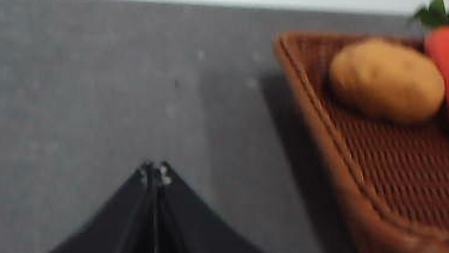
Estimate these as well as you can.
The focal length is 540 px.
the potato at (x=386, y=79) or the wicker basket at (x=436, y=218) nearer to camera The wicker basket.
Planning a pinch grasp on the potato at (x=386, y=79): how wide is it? 6.4 cm.
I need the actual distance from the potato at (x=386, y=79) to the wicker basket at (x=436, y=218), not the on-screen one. 12.7 cm.
